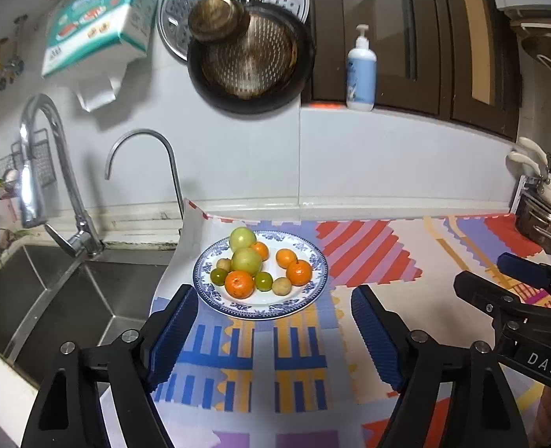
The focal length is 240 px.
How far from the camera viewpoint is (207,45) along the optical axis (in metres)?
0.314

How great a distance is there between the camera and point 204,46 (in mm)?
315

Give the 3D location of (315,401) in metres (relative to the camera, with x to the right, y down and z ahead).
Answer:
(0.042, 0.189, 0.203)

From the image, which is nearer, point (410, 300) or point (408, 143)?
point (410, 300)

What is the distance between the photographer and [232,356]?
257mm

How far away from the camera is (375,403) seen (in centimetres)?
19.2

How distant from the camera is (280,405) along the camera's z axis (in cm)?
20.1

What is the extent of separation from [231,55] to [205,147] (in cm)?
19.2

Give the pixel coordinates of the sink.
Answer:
(42, 303)

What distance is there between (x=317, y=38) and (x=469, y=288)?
52.0 cm

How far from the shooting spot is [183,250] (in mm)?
401

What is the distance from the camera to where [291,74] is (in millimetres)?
349

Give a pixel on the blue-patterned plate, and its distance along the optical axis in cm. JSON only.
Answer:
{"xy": [319, 272], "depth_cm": 37.7}

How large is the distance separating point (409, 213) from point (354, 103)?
28.4 cm

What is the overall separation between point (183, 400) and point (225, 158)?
1.380 feet

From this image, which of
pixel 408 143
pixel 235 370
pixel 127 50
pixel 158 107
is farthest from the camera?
pixel 408 143

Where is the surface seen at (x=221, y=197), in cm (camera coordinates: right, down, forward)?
(-11.6, -5.7, 50.9)

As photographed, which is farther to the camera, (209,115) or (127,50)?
(209,115)

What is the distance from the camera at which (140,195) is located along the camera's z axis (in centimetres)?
50.1
